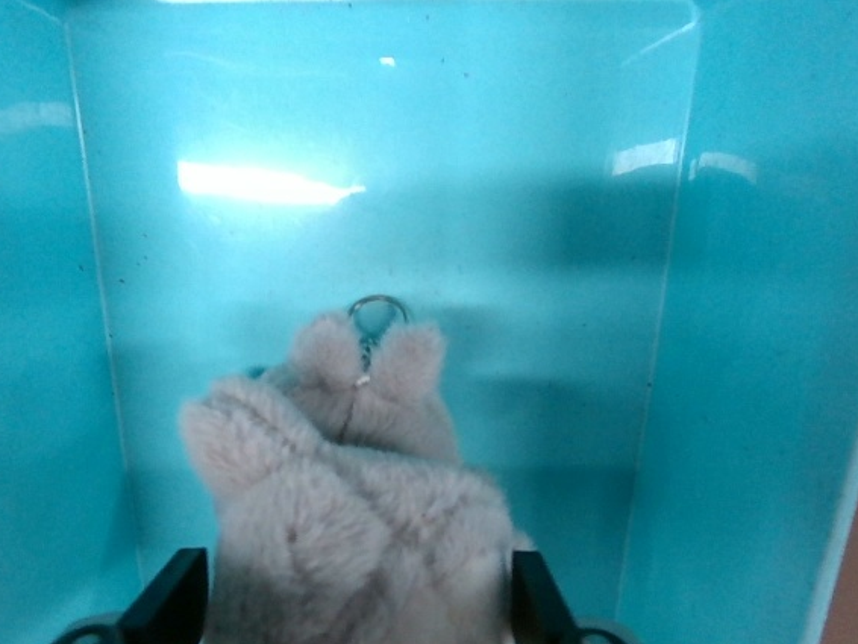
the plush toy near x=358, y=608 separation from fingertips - 3.1 centimeters.
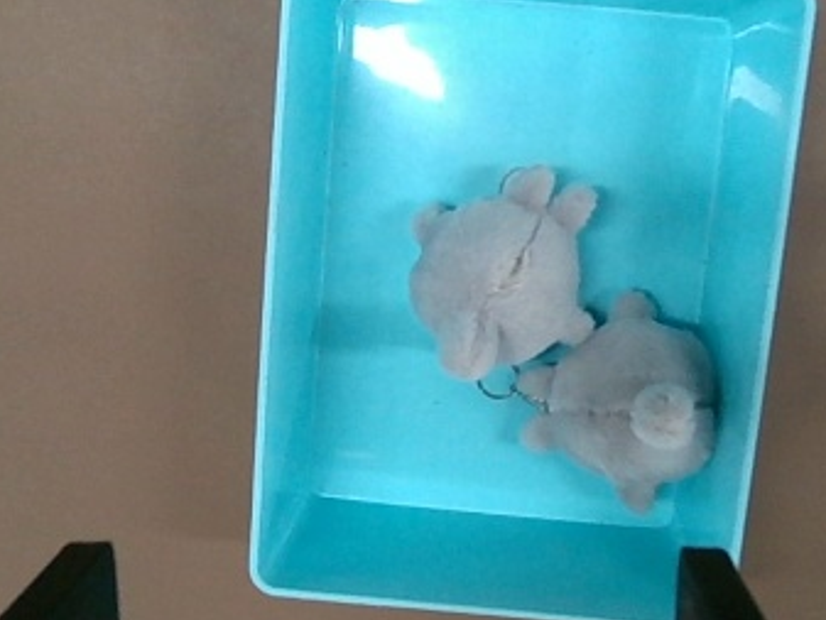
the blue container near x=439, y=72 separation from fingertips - 40.4 centimeters.
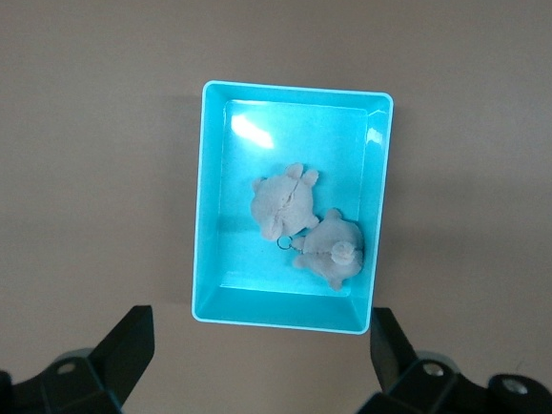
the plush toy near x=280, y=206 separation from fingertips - 36.3 centimeters.
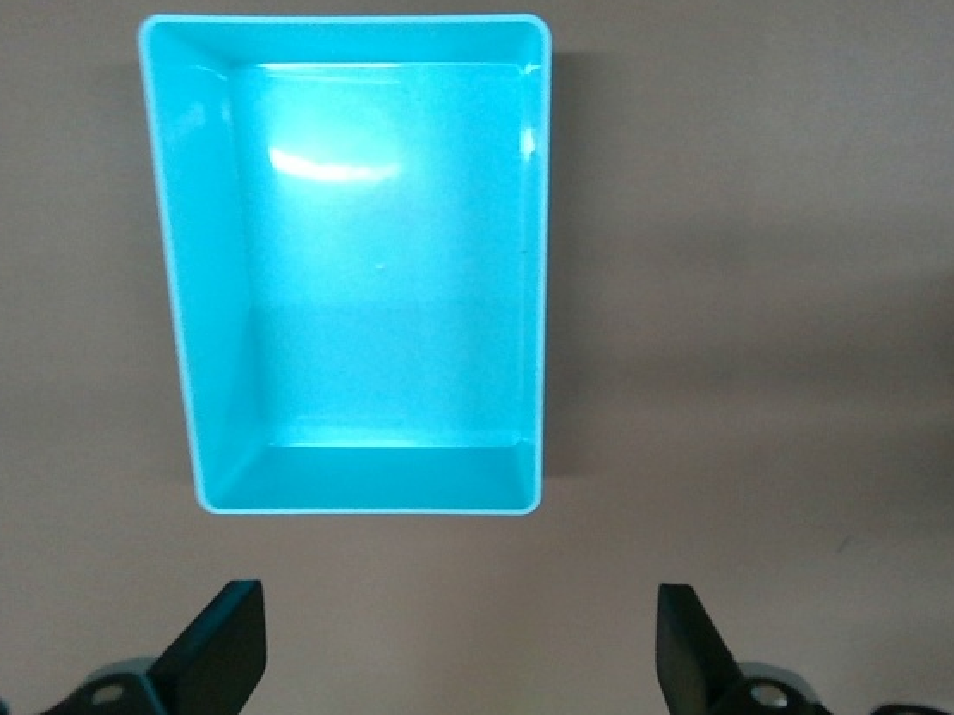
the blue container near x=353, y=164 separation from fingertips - 41.4 centimeters.
